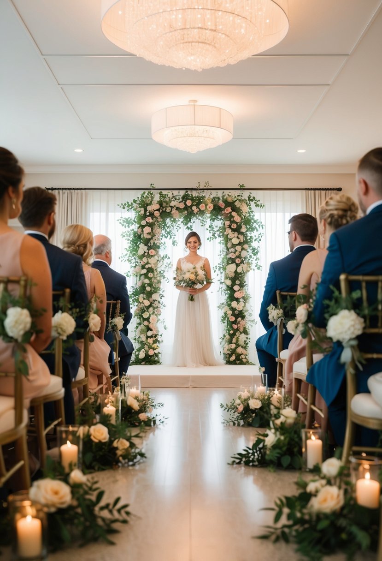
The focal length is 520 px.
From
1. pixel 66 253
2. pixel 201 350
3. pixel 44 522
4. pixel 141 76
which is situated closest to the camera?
pixel 44 522

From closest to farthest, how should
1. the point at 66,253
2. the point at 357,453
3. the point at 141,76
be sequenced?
the point at 357,453 < the point at 66,253 < the point at 141,76

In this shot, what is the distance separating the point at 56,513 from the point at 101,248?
3.64 metres

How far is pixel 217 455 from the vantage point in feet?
11.8

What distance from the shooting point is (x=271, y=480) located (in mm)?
3031

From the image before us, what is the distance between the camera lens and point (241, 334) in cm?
897

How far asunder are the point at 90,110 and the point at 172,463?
15.2 feet

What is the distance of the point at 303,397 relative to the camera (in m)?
3.94

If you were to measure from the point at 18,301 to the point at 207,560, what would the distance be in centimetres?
127

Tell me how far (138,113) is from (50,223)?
12.2 feet

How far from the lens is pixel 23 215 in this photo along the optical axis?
327 centimetres

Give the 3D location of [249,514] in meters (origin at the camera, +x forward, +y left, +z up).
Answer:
(2.51, -0.28, -1.12)

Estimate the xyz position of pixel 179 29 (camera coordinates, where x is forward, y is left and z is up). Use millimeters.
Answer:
(3717, 79, 1782)

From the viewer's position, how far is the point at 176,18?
12.0ft

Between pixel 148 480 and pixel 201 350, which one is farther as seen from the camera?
pixel 201 350

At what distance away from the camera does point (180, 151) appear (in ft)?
27.5

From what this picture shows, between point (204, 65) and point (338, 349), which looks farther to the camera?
point (204, 65)

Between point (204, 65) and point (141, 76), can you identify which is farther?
point (141, 76)

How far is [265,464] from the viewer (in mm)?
3297

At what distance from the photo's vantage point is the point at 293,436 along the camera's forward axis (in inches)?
127

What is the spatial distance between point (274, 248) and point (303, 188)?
120 cm

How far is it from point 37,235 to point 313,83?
3.74 metres

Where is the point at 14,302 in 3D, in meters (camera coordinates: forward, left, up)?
(2.12, 0.72, -0.09)
